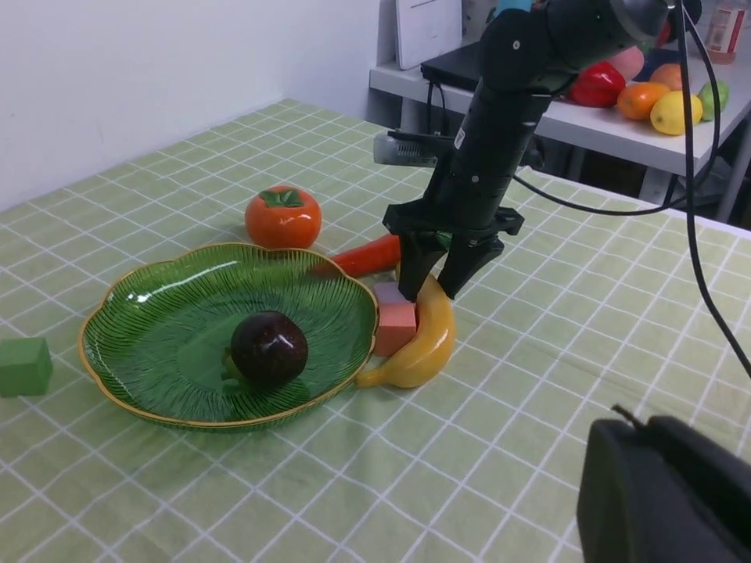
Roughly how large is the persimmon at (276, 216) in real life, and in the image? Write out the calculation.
Real size ≈ 7.4 cm
Edge pixels: (245, 216), (321, 216)
Size in the image = 321 - 245 = 76 px
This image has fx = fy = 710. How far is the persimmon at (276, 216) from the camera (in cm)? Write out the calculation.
Depth = focal length × real size / size in the image = 710 × 7.4 / 76 = 69.1 cm
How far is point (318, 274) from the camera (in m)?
0.641
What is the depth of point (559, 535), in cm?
45.2
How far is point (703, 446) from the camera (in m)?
0.103
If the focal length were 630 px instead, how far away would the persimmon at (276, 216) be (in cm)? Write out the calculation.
Depth = focal length × real size / size in the image = 630 × 7.4 / 76 = 61.3 cm
